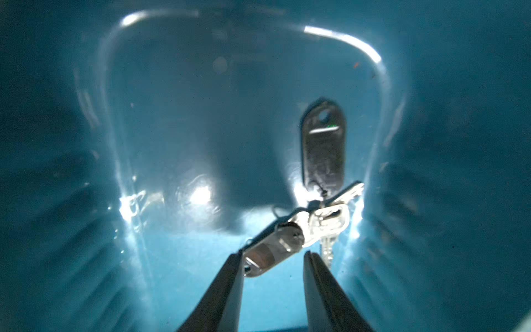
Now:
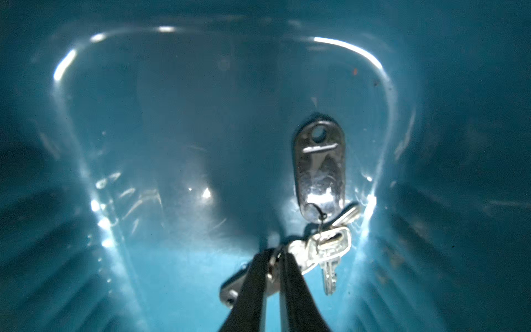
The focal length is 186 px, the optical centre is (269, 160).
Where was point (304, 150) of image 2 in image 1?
[310, 131]
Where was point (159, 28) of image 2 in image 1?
[194, 14]
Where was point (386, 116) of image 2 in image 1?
[380, 104]
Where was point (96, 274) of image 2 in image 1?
[111, 242]
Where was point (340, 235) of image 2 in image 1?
[340, 212]
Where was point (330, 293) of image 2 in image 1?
hidden
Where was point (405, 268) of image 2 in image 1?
[396, 242]
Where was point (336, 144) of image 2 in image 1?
[338, 127]
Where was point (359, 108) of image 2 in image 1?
[358, 96]
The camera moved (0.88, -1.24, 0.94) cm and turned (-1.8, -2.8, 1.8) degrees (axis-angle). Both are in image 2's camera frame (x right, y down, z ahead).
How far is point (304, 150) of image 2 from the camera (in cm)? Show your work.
In image 1: (310, 131)
Lens distortion: small
With the camera's turn undone = (310, 131) rotated by (1.8, 2.8, -1.8) degrees = (319, 123)
Disparity in y = 123 − 150 = -27 px
Pixels from centre = 123 − 160 = -37 px
Depth = (focal length × move down − pixels from centre × move ahead) ÷ disparity = (186 × (-1.24) − (-37) × 0.94) ÷ (-27) = (-230.64 − (-34.78)) ÷ (-27) = -195.86 ÷ (-27) = 7.3 cm
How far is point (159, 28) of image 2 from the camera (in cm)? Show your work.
In image 1: (194, 14)
Lens distortion: small, but non-square pixels can throw off triangulation
Estimated depth ≈ 5.8 cm
